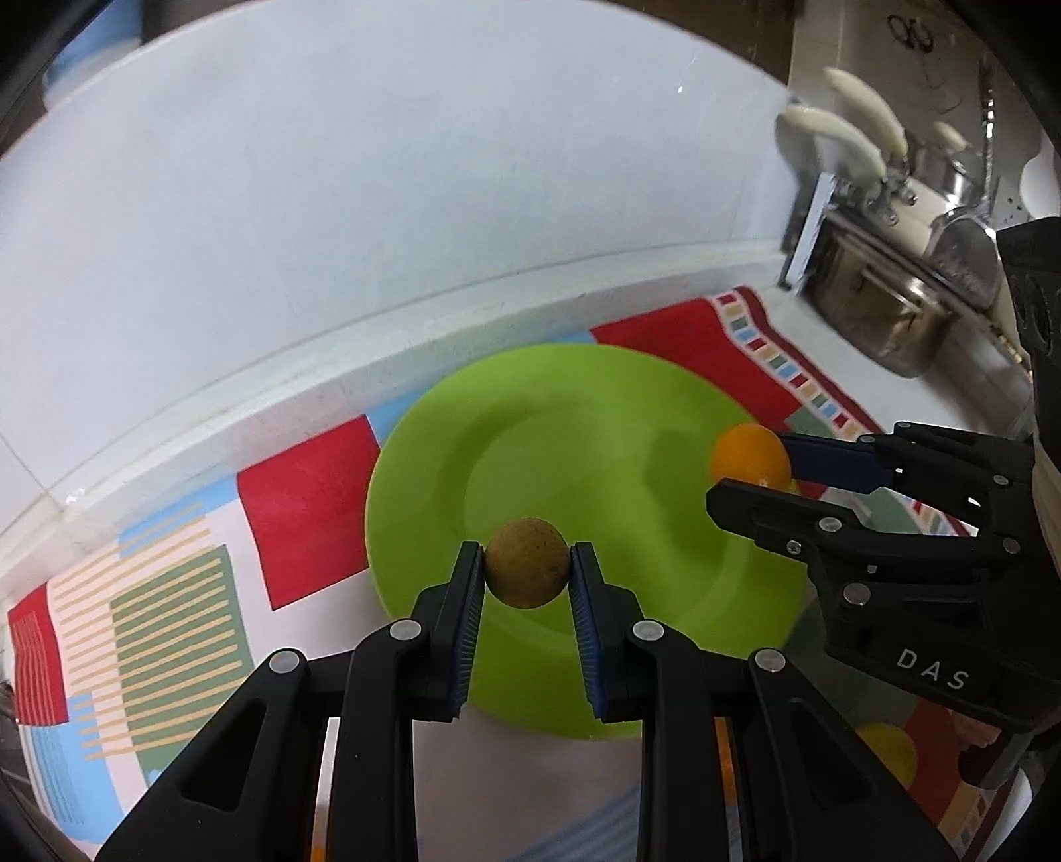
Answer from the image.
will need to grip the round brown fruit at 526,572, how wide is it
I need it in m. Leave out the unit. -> 0.024
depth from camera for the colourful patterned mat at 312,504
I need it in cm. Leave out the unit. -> 18.8
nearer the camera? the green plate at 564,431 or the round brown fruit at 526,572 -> round brown fruit
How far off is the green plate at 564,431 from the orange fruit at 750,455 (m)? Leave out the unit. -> 0.107
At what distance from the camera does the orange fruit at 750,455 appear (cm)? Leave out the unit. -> 13.7
